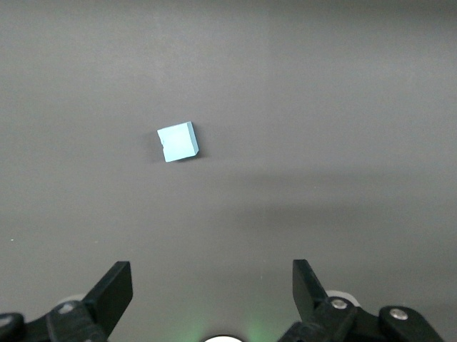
What's the depth of the light blue block in this frame?

52.0 cm

Lining up with the light blue block — what's the left/right and up/down move for the gripper?

left 8.8 cm, up 9.6 cm

